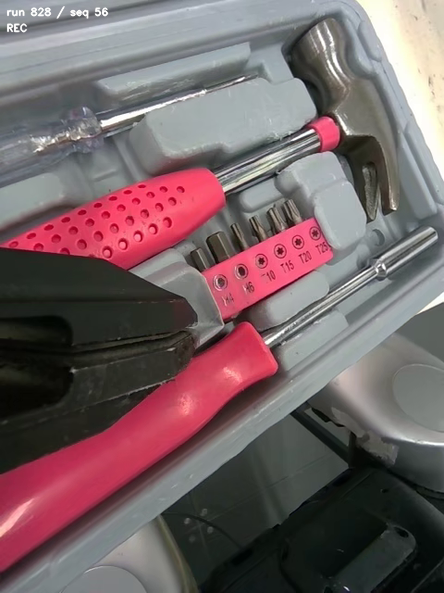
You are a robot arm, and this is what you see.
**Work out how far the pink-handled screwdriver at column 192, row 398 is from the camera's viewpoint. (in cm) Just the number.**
9.9

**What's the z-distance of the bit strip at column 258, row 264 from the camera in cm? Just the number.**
11.4

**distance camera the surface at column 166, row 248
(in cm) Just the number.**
10.8

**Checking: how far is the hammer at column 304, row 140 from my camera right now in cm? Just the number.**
12.5

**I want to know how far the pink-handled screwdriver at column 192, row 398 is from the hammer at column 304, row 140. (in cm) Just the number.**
9.4

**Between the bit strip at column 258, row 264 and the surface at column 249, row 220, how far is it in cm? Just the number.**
1.7

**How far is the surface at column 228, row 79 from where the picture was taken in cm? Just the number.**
12.0

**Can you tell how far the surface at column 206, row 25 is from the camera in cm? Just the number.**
11.1

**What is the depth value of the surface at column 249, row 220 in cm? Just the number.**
12.1

